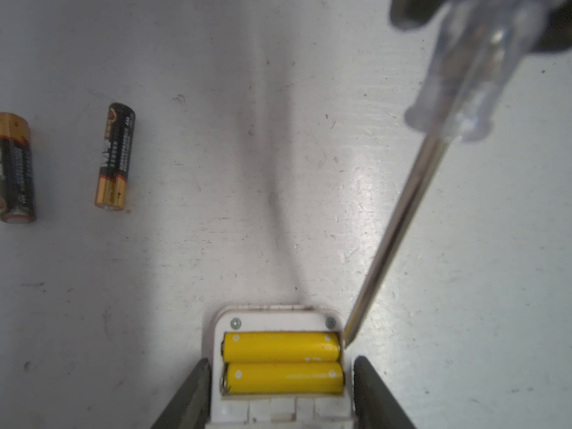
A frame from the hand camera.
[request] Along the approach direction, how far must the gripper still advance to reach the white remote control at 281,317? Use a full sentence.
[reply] Ignoring sideways offset, the white remote control at 281,317 is ahead of the fingertips along the tool axis by 0.7 cm.
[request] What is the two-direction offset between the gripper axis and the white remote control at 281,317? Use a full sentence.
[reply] The sideways and vertical offset from the gripper's axis to the white remote control at 281,317 is 0.3 cm to the right and 2.0 cm up.
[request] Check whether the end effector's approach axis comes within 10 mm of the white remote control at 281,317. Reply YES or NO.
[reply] NO.
